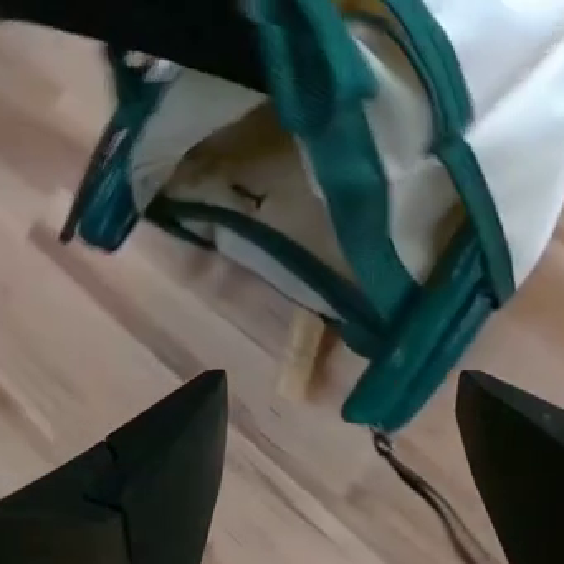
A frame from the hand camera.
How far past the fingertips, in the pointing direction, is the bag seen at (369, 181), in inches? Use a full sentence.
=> The axial distance from the jaws to the bag seen at (369, 181) is 2.1 in.
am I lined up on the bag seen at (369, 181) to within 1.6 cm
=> no
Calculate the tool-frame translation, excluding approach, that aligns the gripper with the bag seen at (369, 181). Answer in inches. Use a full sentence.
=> To line the gripper up with the bag seen at (369, 181) in its own frame, it should move 0.3 in right and 1.3 in up.
